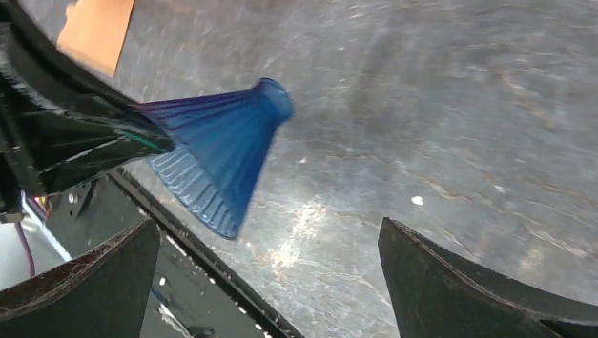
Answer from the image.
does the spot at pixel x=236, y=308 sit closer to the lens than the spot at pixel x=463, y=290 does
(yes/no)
No.
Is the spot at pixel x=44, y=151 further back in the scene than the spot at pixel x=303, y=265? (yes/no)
No.
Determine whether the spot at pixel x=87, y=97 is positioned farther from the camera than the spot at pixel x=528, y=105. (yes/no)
No.
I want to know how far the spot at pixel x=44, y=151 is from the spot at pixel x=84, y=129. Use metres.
0.022 m.
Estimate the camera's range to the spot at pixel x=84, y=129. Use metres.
0.206 m.
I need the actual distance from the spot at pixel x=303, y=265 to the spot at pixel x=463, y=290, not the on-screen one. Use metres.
0.270 m.
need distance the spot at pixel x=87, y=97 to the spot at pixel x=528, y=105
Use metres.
0.272 m.
